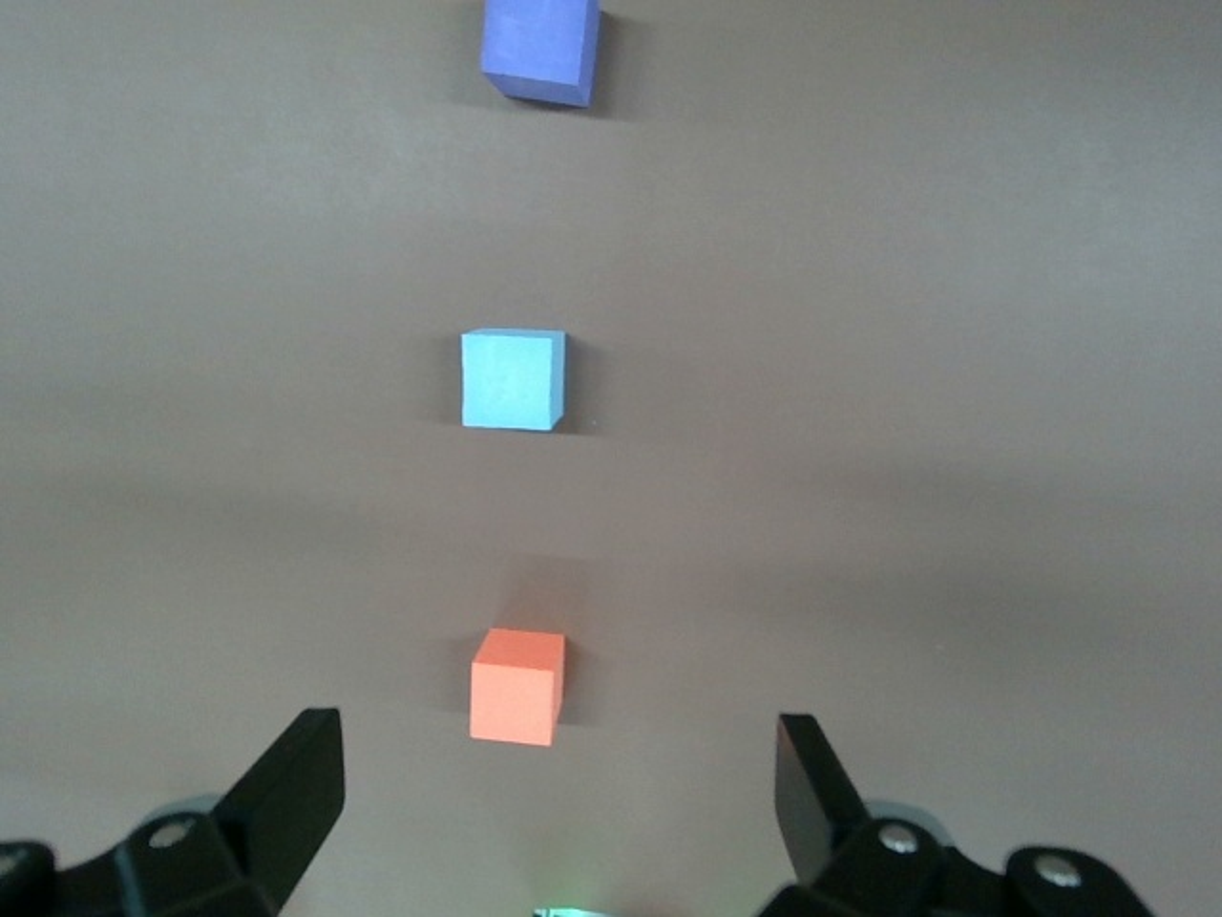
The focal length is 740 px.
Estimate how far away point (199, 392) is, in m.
0.56
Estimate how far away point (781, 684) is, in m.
0.59
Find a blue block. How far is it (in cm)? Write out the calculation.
Pixel: (541, 42)
Opposite edges: (484, 44), (594, 54)
Size in the image = sqrt((594 - 484)^2 + (54 - 44)^2) = 110 px
Actual size ≈ 6.6 cm
Distance from the camera = focal length * actual size / size in the image = 740 * 6.6 / 110 = 44.4 cm
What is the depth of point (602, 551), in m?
0.57
